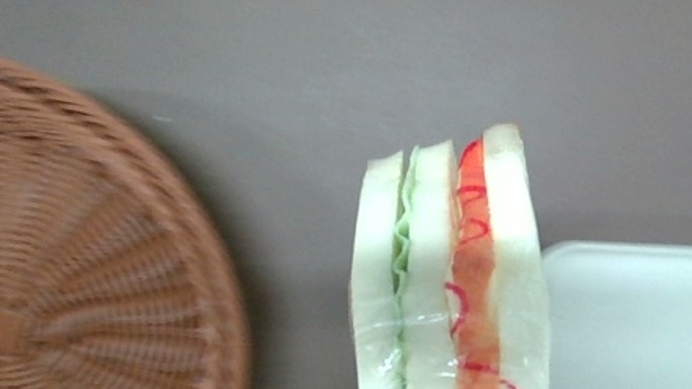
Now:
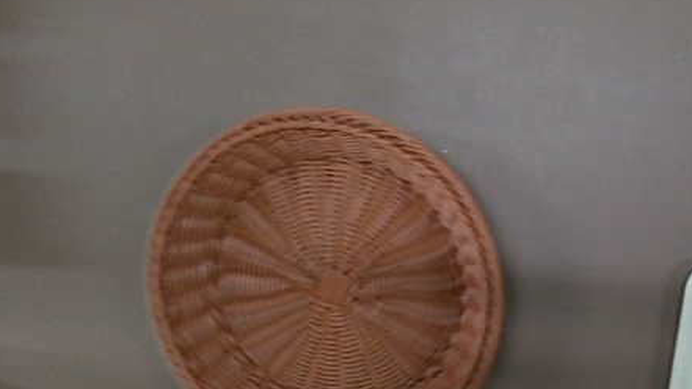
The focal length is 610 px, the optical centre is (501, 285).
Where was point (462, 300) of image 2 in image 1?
[202, 335]
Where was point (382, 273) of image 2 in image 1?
[78, 303]
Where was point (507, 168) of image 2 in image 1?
[255, 138]
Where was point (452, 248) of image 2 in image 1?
[179, 263]
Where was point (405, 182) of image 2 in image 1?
[96, 166]
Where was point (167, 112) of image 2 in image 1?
out of view
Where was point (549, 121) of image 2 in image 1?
[309, 67]
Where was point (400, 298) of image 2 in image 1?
[112, 338]
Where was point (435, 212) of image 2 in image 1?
[147, 209]
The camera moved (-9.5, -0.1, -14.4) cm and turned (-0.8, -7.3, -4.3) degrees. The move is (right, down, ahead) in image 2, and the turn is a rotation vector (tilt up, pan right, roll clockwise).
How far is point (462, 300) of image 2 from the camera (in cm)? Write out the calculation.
In image 1: (202, 335)
Lens distortion: small
Without the rotation = (202, 335) rotated by (0.8, 7.3, 4.3) degrees = (291, 306)
Parallax in x = 291 - 462 = -171 px
Pixels from centre = 291 - 501 = -210 px
Depth = (focal length × move right - pixels from centre × move ahead) / parallax = (610 × (-9.5) - (-210) × (-14.4)) / (-171) = (-5795 - 3024) / (-171) = -8819 / (-171) = 51.6 cm
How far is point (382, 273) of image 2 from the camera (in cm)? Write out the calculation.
In image 1: (78, 303)
Lens distortion: small
Without the rotation = (78, 303) rotated by (0.8, 7.3, 4.3) degrees = (184, 267)
Parallax in x = 184 - 382 = -198 px
Pixels from centre = 184 - 501 = -317 px
Depth = (focal length × move right - pixels from centre × move ahead) / parallax = (610 × (-9.5) - (-317) × (-14.4)) / (-198) = (-5795 - 4564.8) / (-198) = -10359.8 / (-198) = 52.3 cm
